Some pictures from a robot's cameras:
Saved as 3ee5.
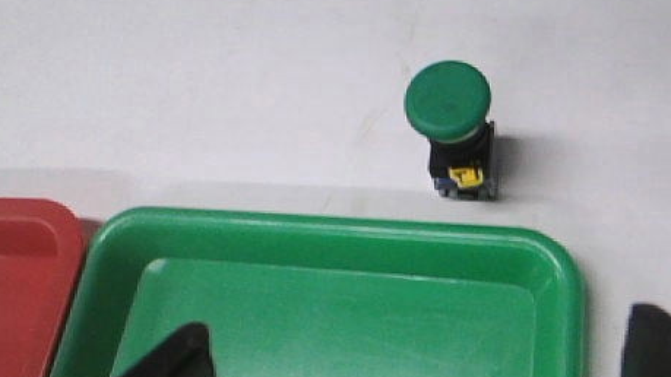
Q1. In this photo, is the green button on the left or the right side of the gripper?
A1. right

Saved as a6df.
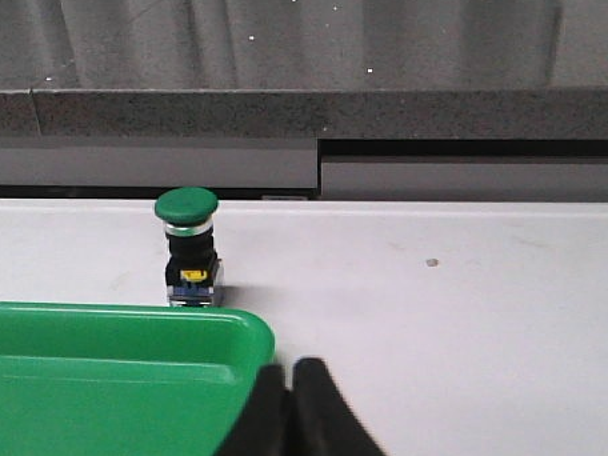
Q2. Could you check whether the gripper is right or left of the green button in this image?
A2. right

